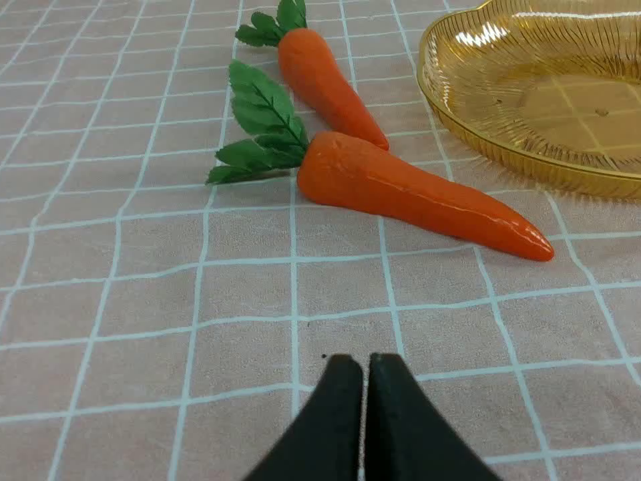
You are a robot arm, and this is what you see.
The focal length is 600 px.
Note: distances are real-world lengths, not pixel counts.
* **distance between the spot at (x=251, y=335) and the spot at (x=183, y=151):** 16.3 cm
* **point-to-point distance the spot at (x=585, y=433)–the spot at (x=346, y=52):** 34.8 cm
* **nearer to lens (the spot at (x=585, y=433) / the spot at (x=443, y=185)):** The spot at (x=585, y=433)
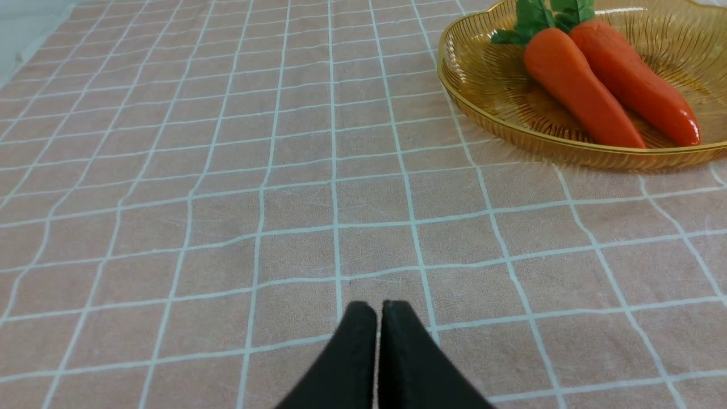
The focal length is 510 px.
* **distance between the spot at (x=53, y=228) and the spot at (x=585, y=49):** 38.8 cm
* **point-to-point distance the spot at (x=179, y=43)–the spot at (x=519, y=94):** 34.9 cm
* **nearer to lens (the spot at (x=526, y=107) / the spot at (x=537, y=272)):** The spot at (x=537, y=272)
